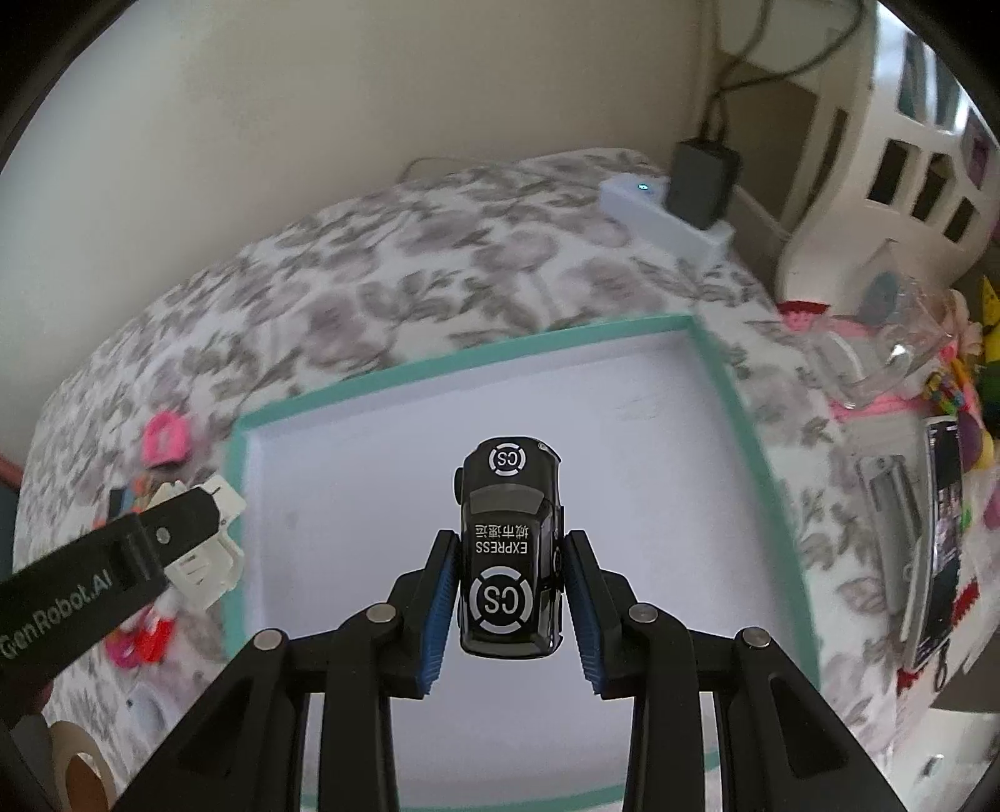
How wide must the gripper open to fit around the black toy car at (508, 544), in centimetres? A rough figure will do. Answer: 3 centimetres
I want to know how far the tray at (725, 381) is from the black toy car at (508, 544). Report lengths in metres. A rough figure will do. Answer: roughly 0.16 metres
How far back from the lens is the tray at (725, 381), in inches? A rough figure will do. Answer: 7 inches from the camera.
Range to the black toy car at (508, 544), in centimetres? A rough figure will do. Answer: 10 centimetres from the camera.
